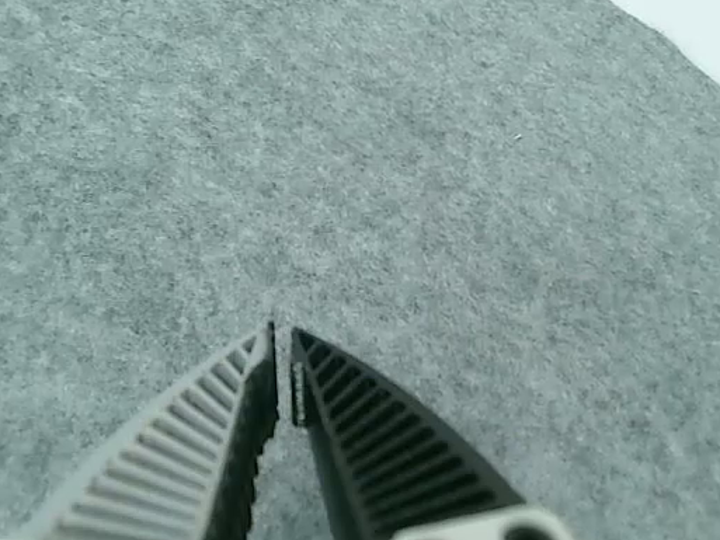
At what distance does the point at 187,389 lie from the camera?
4.22 inches

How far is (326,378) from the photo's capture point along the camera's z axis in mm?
118

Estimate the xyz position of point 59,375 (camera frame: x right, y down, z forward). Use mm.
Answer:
(-82, 29, 174)

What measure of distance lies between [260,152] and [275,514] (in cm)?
11.4

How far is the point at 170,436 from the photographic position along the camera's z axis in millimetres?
98

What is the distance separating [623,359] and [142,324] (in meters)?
0.170

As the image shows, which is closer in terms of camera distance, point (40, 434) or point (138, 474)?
point (138, 474)

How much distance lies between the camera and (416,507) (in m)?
0.085

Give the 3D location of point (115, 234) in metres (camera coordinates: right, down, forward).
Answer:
(-0.073, -0.011, 0.190)

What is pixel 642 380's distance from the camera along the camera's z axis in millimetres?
238

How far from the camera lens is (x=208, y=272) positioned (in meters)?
0.196

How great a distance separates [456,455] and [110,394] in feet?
0.386

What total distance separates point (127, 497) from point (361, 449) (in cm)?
3.3

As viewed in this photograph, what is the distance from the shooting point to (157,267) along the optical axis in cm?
19.1

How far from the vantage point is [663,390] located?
0.240 metres

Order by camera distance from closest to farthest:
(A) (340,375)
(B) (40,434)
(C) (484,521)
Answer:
(C) (484,521), (A) (340,375), (B) (40,434)

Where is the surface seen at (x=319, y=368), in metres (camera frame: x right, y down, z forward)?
(-0.008, 0.018, 0.119)

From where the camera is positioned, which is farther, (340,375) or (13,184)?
(13,184)

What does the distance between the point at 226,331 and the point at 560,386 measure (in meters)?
0.118

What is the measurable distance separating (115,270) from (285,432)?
0.227 ft

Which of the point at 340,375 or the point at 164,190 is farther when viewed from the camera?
the point at 164,190

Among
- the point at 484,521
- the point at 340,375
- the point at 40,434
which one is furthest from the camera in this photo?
the point at 40,434

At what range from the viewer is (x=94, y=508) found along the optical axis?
0.085 m
